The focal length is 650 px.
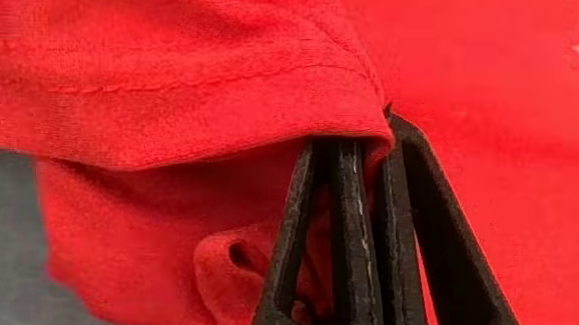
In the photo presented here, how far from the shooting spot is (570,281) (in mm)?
142

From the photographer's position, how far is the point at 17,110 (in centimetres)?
12.2

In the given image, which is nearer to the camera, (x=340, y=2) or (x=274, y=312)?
(x=274, y=312)

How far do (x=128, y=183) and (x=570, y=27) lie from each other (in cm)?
10.2

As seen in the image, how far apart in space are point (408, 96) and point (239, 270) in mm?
50

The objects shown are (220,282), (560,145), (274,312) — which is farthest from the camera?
(560,145)

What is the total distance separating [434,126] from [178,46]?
0.06 m

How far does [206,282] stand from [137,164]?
25 millimetres

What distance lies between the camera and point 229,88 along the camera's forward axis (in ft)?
0.40

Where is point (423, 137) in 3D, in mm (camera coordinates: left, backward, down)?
(-23, -112, -4)

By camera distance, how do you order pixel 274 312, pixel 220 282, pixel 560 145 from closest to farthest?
pixel 274 312 < pixel 220 282 < pixel 560 145

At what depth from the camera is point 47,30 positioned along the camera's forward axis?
120 millimetres

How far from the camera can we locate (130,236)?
0.411 feet

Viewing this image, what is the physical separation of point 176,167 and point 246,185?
0.01 meters

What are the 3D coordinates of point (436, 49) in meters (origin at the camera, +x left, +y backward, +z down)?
(-0.031, -0.139, -0.024)

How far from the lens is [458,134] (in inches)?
5.45

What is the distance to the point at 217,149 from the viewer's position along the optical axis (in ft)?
0.39

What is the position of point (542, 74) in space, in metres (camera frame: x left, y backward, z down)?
(-0.055, -0.141, -0.019)

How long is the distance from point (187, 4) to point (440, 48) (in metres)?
0.06

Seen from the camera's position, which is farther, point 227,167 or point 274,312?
point 227,167

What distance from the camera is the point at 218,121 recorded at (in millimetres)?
119

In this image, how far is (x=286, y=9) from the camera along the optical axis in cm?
12.7
